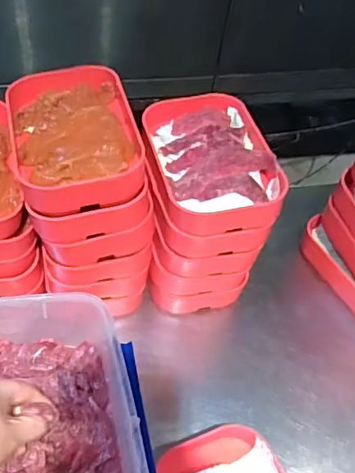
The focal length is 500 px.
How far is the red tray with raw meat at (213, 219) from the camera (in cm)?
55.3
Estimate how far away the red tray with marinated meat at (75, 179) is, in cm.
50.8
